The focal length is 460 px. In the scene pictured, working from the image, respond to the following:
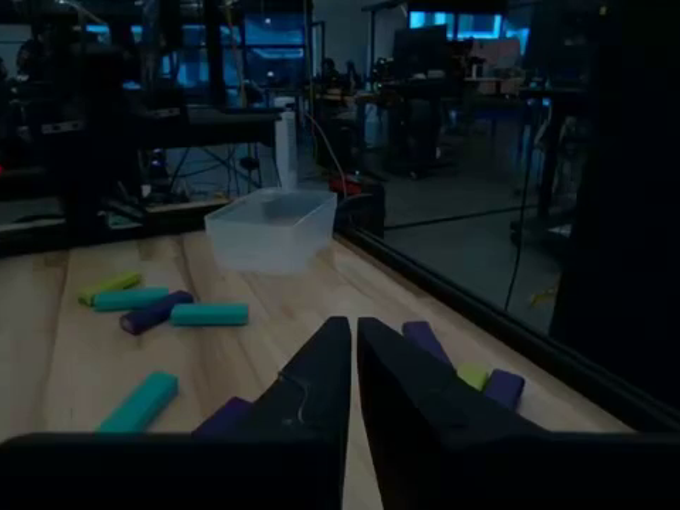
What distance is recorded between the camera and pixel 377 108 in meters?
4.95

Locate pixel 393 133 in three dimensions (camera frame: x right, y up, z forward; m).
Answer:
(0.545, 1.262, 4.845)

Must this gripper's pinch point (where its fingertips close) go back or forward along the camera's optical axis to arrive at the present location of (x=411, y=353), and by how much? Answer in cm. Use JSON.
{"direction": "back", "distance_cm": 2.6}

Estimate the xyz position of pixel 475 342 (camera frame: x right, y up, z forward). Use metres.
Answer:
(0.125, -0.081, 0.434)

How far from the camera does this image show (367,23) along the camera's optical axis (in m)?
5.05

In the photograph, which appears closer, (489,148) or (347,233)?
(347,233)

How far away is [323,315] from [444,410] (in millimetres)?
417

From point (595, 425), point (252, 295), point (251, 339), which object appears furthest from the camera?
point (252, 295)

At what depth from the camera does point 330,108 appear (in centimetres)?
512.4

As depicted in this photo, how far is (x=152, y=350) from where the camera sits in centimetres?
40.8

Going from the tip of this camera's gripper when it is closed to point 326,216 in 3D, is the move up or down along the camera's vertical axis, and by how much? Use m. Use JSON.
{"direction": "up", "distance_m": 0.075}

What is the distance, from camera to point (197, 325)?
17.83 inches

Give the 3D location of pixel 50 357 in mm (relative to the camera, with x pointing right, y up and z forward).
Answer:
(-263, -93, 395)

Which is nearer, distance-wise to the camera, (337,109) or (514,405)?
(514,405)

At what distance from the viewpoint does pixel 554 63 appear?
295.8 cm

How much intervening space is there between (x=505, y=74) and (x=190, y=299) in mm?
5160

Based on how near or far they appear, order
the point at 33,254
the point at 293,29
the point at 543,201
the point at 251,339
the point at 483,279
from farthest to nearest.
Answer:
1. the point at 293,29
2. the point at 543,201
3. the point at 483,279
4. the point at 33,254
5. the point at 251,339

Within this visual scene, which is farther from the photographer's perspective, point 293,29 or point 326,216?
point 293,29

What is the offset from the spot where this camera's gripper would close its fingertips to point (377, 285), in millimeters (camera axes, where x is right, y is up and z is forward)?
(41, -17, 436)

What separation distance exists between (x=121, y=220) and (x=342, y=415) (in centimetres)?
75.2

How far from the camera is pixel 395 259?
0.58m

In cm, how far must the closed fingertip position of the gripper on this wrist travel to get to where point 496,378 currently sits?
28.5

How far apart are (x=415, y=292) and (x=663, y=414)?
254 mm

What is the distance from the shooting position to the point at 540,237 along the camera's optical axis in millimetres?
2954

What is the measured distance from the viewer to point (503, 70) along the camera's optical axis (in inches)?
192.12

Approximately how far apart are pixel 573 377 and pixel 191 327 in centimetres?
34.1

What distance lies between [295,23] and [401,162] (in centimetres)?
190.0
